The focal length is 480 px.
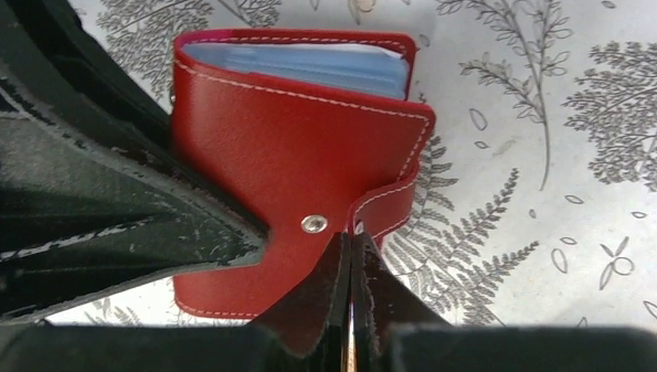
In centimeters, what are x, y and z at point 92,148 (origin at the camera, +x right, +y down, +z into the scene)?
(-5.5, -0.9, 11.3)

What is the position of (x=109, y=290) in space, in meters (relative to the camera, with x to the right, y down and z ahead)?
(-0.064, 0.031, 0.144)

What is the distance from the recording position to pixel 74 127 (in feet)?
0.36

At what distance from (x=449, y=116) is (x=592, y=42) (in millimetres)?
51

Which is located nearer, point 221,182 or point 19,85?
point 19,85

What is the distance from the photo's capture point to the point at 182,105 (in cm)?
13.3

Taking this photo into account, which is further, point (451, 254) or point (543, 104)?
point (451, 254)

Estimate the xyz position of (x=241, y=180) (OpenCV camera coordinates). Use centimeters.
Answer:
(-2.7, -0.2, 14.9)

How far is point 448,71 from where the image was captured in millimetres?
167

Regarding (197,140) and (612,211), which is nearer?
(197,140)

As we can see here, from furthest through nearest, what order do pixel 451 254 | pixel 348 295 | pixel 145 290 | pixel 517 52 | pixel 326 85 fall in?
pixel 145 290 > pixel 451 254 > pixel 517 52 > pixel 326 85 > pixel 348 295

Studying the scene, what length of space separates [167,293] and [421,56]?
16.5 centimetres

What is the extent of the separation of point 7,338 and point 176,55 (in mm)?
250

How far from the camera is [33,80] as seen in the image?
0.10m

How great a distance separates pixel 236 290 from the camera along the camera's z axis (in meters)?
0.18

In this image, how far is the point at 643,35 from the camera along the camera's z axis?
14.4 cm

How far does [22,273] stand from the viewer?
135mm

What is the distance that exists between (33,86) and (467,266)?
150 millimetres

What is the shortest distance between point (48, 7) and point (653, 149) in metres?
0.18

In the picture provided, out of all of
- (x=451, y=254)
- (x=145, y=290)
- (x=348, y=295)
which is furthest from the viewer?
(x=145, y=290)

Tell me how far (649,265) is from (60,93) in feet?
0.61

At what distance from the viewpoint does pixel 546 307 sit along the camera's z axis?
17.5cm

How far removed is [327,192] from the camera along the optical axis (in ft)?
0.51
